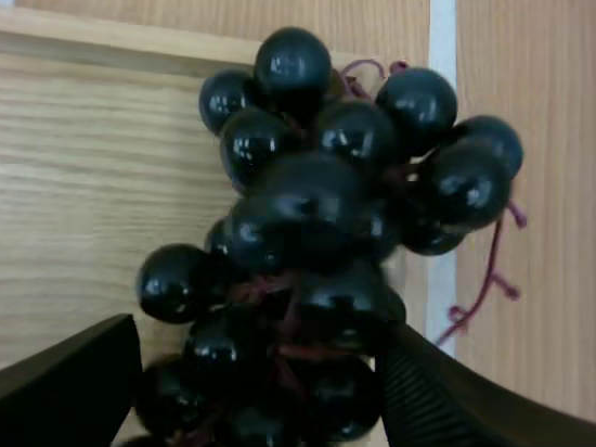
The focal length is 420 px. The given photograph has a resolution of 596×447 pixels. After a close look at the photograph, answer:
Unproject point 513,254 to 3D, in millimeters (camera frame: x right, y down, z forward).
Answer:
(82, 12, 158)

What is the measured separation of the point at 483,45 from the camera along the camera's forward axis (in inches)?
6.39

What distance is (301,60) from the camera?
0.10 metres

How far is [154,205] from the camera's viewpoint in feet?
0.44

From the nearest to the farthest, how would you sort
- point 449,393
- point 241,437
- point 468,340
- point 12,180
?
point 449,393, point 241,437, point 12,180, point 468,340

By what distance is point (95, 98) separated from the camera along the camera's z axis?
0.13 metres

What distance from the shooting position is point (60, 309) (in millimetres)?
129

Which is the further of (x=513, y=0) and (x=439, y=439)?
(x=513, y=0)

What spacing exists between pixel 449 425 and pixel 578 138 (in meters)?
0.15

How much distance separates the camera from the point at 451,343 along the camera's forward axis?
0.498ft

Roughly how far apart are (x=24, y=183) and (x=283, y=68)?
89mm

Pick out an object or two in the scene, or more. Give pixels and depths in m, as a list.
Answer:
- tray floor [64,163]: 0.132 m

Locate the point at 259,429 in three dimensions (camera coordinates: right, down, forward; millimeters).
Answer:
(-9, 46, 94)

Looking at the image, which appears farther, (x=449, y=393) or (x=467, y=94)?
(x=467, y=94)

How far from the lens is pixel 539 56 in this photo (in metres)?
0.17

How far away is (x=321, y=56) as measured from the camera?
4.14 inches

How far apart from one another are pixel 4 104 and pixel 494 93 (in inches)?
6.71

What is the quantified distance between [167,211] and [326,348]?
69mm
